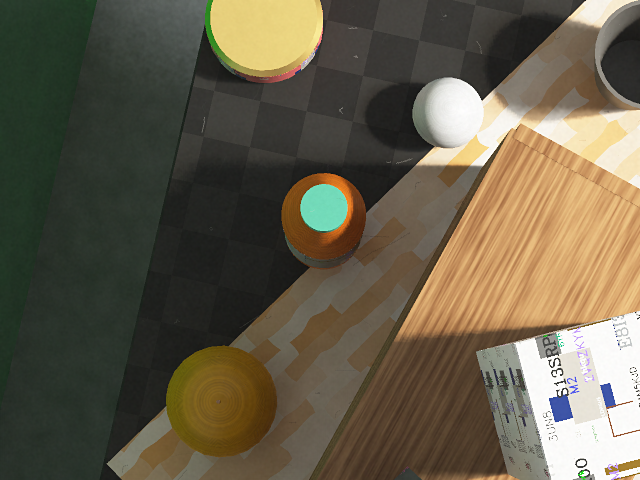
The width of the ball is 5 cm.
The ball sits 126 cm from the camera.
